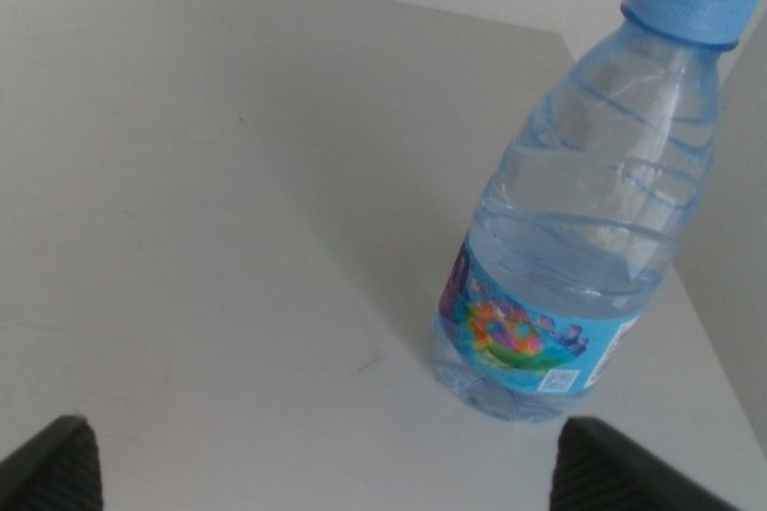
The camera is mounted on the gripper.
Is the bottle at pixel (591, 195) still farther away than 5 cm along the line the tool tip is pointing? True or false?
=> true
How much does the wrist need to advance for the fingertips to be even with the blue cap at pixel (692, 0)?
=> 10.9 cm
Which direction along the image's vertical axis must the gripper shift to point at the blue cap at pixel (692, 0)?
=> up
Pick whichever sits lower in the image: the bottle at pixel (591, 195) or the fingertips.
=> the fingertips
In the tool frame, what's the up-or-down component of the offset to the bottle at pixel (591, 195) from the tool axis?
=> up: 1.0 cm
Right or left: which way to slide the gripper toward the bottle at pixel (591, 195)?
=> right
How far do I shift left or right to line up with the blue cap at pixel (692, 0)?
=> right: 9.6 cm
